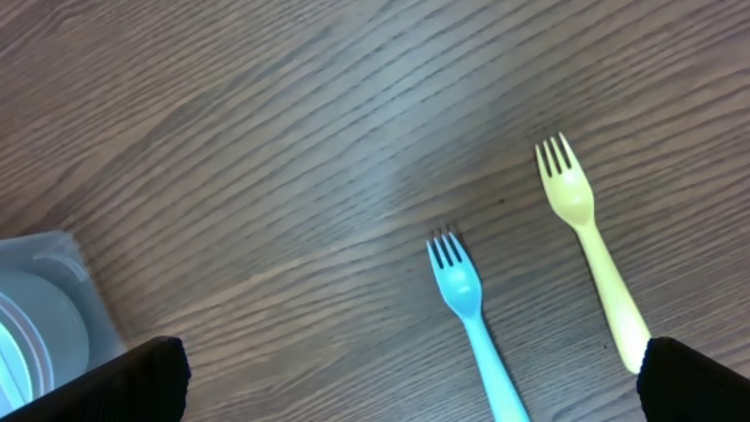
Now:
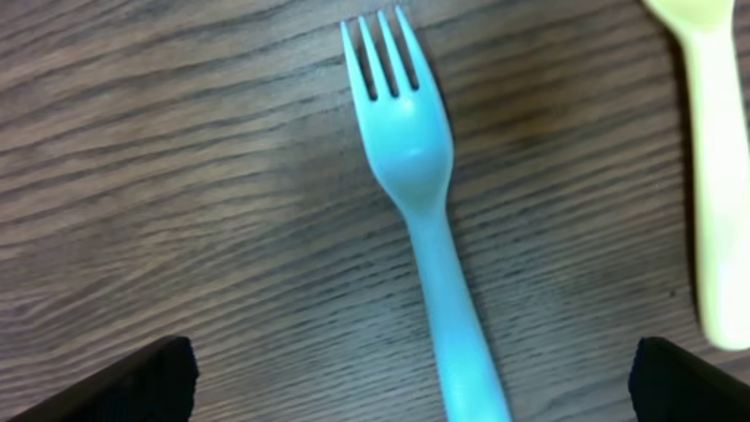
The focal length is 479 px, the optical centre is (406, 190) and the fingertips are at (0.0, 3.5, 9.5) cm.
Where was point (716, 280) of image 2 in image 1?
[620, 336]
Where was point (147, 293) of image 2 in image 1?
[334, 373]
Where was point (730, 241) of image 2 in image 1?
[622, 315]
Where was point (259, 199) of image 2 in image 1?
[389, 319]
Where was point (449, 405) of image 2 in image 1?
out of view
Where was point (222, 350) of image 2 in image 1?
[373, 402]
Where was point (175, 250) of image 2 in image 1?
[349, 349]
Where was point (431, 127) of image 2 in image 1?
[470, 277]
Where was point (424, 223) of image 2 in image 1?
[472, 322]
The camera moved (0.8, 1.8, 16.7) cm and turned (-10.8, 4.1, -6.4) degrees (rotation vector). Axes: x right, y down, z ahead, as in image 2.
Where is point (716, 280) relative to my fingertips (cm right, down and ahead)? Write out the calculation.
Same point in image 1: (620, 336)
Lens distortion: small
With the camera's turn undone = (620, 336) rotated by (10.8, -4.1, 6.4) degrees = (561, 258)
Parallax in x = 561 - 716 = -155 px
Pixels from centre = 561 - 406 = 155 px
Depth = (focal length × move right - pixels from centre × move ahead) / parallax = (479 × 0.8 - 155 × 16.7) / (-155) = (383.2 - 2588.5) / (-155) = -2205.3 / (-155) = 14.2 cm
Right of the camera = (x - centre x) × depth / focal length = (716 - 406) × 14.2 / 479 = 9.2 cm
Down from the camera = (y - centre y) × depth / focal length = (280 - 190) × 14.2 / 479 = 2.7 cm
Offset = (right, down, depth) - fingertips = (9.2, 2.7, 14.2) - (0.0, 3.5, 9.5) = (9.2, -0.8, 4.7) cm
Would closing now pinch that exact spot? no
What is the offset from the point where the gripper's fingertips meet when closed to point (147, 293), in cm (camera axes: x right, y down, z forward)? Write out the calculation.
Same point in image 1: (334, 373)
Lens distortion: small
With the camera's turn undone = (334, 373) rotated by (10.8, -4.1, 6.4) degrees = (289, 267)
Parallax in x = 289 - 147 = 142 px
Pixels from centre = 289 - 406 = -117 px
Depth = (focal length × move right - pixels from centre × move ahead) / parallax = (479 × 0.8 - (-117) × 16.7) / 142 = (383.2 - (-1953.9)) / 142 = 2337.1 / 142 = 16.5 cm
Right of the camera = (x - centre x) × depth / focal length = (147 - 406) × 16.5 / 479 = -8.9 cm
Down from the camera = (y - centre y) × depth / focal length = (293 - 190) × 16.5 / 479 = 3.5 cm
Offset = (right, down, depth) - fingertips = (-8.9, 3.5, 16.5) - (0.0, 3.5, 9.5) = (-8.9, 0.0, 7.0) cm
Would closing now pinch that exact spot? no
